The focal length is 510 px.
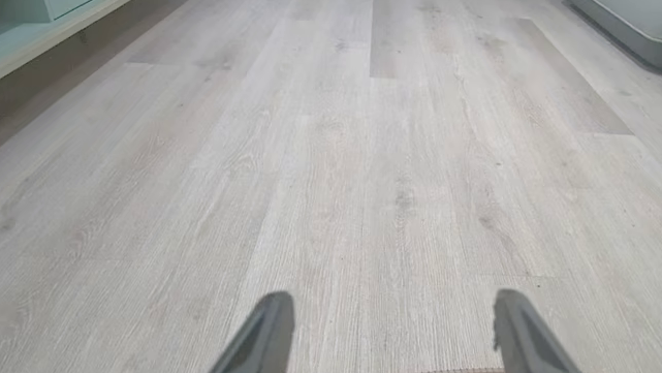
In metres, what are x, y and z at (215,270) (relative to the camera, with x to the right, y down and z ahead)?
(-0.192, 0.140, 0.866)

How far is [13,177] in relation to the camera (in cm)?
113.6

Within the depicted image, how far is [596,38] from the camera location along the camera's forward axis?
7.112 ft

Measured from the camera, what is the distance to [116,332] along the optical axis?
2.470 feet

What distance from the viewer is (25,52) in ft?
4.05

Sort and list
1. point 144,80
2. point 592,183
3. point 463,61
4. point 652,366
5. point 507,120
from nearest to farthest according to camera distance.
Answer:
point 652,366, point 592,183, point 507,120, point 144,80, point 463,61

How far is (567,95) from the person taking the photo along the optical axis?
1575mm

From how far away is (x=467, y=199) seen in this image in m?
1.05

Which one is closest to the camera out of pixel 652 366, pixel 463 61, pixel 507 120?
pixel 652 366

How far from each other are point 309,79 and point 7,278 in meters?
1.02

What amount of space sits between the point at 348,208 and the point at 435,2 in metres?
1.98

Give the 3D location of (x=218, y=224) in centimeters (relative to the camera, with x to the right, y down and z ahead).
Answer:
(-20.8, 7.3, 97.6)

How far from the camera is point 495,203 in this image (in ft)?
3.38

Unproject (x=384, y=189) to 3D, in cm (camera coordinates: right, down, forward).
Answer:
(11.3, 0.6, 107.6)

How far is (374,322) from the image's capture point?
748 mm

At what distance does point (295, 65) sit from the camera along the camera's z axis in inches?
68.64

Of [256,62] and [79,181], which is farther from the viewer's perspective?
[256,62]

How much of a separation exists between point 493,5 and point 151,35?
5.545ft

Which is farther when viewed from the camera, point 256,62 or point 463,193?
point 256,62

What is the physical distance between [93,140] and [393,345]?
91.4 centimetres

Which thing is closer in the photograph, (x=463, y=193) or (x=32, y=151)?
(x=463, y=193)

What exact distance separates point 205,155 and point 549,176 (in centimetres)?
79.4

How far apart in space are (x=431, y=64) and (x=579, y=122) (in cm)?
59.7
